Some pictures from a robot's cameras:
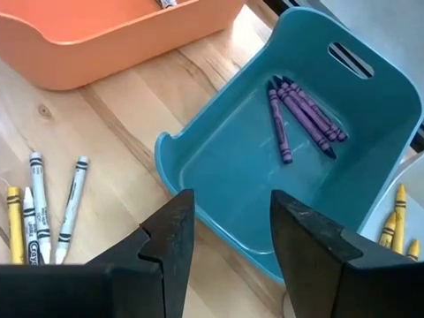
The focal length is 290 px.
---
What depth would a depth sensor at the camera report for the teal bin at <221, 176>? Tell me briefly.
Somewhere near 26.6cm.
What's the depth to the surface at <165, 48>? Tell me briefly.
28.4cm, roughly.
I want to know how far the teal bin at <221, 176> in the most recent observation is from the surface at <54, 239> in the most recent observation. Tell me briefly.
About 14.9cm apart.
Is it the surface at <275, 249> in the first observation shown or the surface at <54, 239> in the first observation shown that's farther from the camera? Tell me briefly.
Looks like the surface at <54, 239> in the first observation shown.
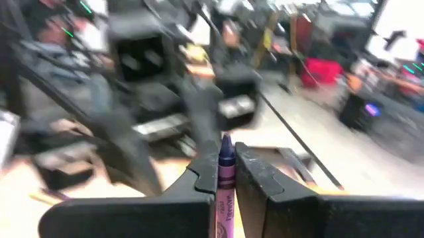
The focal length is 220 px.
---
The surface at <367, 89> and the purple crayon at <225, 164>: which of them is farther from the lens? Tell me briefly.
The surface at <367, 89> is deeper.
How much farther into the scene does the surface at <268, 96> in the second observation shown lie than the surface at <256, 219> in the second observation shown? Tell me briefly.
Close to 358.7cm.
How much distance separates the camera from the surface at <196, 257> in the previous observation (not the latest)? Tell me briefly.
I'd estimate 24.4cm.
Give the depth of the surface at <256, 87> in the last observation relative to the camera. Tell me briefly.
I'd say 19.2cm.
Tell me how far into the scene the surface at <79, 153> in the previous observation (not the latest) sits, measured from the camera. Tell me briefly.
The camera is 25.5cm from the surface at <79, 153> in the previous observation (not the latest).
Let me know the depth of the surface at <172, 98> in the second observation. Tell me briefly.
The camera is 17.9cm from the surface at <172, 98> in the second observation.
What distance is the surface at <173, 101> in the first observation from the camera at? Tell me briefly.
Close to 28.5cm.
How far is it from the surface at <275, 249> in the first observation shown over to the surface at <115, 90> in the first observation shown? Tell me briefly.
That's roughly 23.5cm.
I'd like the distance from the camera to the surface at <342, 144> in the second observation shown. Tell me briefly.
It's about 251.5cm away.
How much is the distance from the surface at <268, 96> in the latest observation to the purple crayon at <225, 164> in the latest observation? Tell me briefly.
The distance is about 371.5cm.
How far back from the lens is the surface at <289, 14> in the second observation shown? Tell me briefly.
It's 359.7cm away.
